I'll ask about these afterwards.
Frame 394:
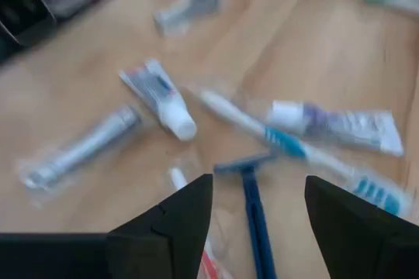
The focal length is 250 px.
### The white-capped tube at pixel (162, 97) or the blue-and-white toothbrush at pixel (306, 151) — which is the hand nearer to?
blue-and-white toothbrush

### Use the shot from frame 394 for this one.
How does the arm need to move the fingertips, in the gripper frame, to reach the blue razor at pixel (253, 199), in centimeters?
0.3 left; 3.4 down; 3.8 forward

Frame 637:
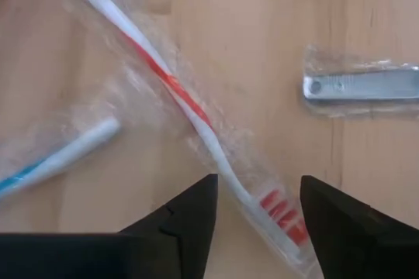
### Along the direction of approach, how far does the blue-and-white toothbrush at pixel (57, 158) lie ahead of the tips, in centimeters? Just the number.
0.7

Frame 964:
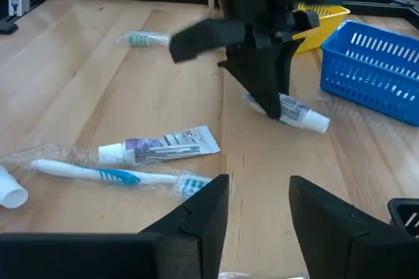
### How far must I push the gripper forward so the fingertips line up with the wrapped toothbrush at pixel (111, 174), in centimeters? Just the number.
8.3

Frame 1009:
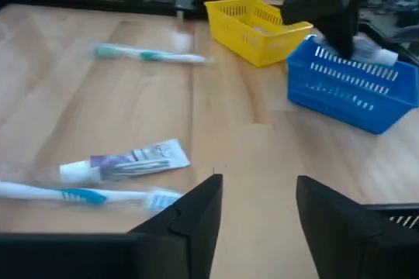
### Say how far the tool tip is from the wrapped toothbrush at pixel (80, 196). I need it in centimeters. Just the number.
16.0

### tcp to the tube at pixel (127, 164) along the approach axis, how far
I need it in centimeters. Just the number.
9.3

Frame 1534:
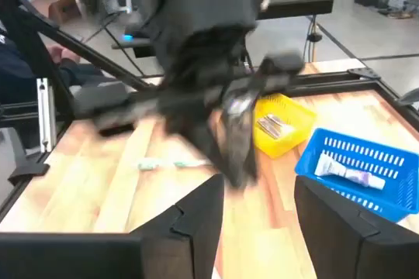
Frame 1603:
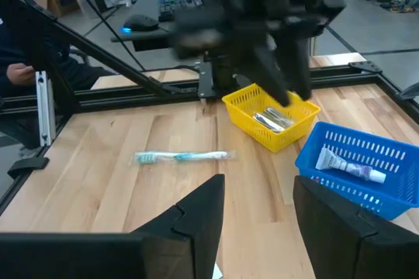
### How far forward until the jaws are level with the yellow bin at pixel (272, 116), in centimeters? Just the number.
38.9

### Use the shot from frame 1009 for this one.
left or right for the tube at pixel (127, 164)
left

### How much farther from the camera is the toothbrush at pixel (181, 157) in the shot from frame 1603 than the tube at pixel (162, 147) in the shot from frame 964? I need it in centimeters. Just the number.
21.9

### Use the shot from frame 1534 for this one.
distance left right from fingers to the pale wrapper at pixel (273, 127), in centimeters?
5.2 right

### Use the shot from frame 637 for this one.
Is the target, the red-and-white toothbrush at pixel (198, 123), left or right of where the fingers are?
left

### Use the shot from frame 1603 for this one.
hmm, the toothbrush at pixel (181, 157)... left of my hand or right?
left

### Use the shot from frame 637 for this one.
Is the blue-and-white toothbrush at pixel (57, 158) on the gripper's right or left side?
left

